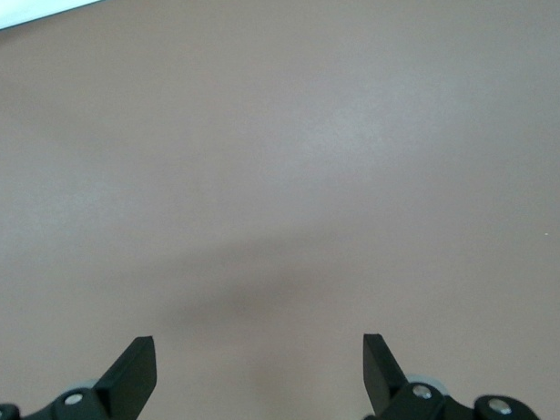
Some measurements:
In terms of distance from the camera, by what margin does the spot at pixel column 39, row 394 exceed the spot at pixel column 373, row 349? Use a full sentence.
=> Compared with the spot at pixel column 373, row 349, the spot at pixel column 39, row 394 is farther from the lens by 0.586 m.
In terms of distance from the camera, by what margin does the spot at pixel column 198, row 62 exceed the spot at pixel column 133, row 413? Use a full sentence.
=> Compared with the spot at pixel column 133, row 413, the spot at pixel column 198, row 62 is farther from the lens by 0.505 m.
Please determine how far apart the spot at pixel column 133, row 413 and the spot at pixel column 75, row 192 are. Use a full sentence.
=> distance from the spot at pixel column 133, row 413 to the spot at pixel column 75, row 192 is roughly 0.655 m
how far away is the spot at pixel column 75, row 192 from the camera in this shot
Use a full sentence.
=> By my estimate, the spot at pixel column 75, row 192 is 0.676 m from the camera.
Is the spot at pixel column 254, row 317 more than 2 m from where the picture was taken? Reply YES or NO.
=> NO
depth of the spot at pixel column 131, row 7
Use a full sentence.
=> In camera coordinates, the spot at pixel column 131, row 7 has a depth of 0.636 m.
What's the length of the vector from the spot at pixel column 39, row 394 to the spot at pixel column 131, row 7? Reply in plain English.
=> Straight-line distance, the spot at pixel column 39, row 394 to the spot at pixel column 131, row 7: 0.790 m.
